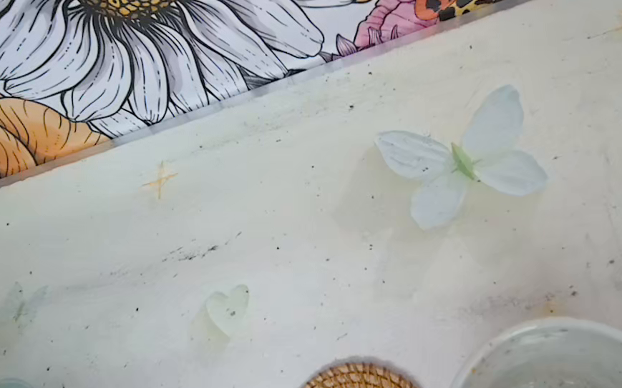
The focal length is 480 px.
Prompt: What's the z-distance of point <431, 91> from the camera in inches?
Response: 14.0

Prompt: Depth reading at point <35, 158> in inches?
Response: 20.5

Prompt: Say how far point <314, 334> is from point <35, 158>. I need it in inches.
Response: 14.7

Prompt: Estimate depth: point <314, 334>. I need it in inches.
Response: 12.2

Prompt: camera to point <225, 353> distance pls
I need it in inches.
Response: 12.9

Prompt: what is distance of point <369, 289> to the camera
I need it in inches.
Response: 12.1

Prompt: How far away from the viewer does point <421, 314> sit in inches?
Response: 11.4

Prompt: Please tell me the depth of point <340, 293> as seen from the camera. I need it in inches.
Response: 12.4

